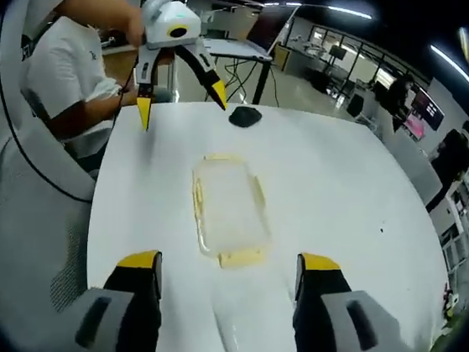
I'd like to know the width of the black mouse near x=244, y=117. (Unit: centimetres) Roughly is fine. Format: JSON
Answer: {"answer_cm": 8}
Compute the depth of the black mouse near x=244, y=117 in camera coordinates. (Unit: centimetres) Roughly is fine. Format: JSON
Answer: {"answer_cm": 44}
